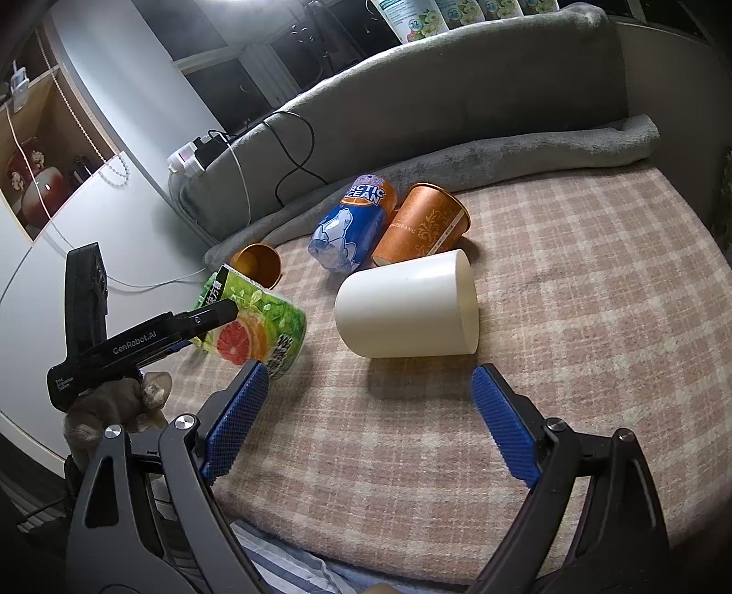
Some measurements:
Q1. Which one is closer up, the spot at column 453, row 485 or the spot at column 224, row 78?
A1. spot at column 453, row 485

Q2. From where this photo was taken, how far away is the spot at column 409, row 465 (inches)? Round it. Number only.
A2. 6

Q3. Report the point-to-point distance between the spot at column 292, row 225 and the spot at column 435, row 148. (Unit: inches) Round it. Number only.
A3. 10

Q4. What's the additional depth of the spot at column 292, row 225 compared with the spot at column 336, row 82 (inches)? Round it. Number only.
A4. 6

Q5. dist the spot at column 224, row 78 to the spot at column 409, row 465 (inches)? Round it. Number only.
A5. 49

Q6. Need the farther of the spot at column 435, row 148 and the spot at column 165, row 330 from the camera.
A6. spot at column 435, row 148

